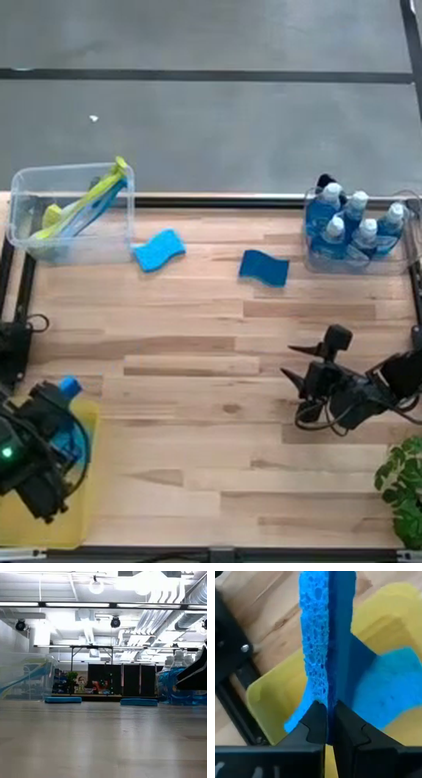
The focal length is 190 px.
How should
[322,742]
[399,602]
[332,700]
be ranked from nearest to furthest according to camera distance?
[322,742]
[332,700]
[399,602]

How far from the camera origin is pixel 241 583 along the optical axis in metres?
0.25

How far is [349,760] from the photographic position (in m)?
0.07

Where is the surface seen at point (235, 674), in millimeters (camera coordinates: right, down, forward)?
(-111, 0, 246)

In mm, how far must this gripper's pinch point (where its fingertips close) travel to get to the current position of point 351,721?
35

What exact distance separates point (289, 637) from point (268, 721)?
10.8 cm

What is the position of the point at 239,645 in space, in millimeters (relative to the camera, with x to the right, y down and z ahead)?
(-102, -37, 236)

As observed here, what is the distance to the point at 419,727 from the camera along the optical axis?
21.4cm

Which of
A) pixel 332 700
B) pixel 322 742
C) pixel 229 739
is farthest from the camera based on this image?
pixel 229 739

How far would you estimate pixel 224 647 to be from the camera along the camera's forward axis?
243 millimetres

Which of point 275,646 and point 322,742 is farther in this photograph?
point 275,646

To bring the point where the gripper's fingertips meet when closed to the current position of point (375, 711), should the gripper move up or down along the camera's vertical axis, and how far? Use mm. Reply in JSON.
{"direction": "down", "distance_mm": 23}

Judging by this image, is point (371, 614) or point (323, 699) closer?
point (323, 699)

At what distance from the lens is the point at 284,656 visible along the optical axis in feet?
0.81

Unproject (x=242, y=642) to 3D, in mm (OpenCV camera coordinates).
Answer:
(-97, -41, 234)

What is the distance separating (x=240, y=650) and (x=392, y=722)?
8.21 inches

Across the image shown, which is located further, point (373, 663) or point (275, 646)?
point (275, 646)

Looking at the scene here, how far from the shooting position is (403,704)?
0.21 meters

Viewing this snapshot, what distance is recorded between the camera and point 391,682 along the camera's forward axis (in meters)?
0.21

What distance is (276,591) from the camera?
0.24m

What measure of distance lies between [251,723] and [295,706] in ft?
0.22

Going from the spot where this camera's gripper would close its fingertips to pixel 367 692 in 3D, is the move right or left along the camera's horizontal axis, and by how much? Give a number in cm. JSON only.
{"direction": "right", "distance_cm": 4.9}

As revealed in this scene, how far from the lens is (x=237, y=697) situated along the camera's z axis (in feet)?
0.86

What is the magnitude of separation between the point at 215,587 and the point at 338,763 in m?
0.28

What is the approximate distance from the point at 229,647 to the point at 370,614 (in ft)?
0.59

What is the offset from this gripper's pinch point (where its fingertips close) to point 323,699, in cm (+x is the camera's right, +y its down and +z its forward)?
(-0.4, -0.7, -1.3)
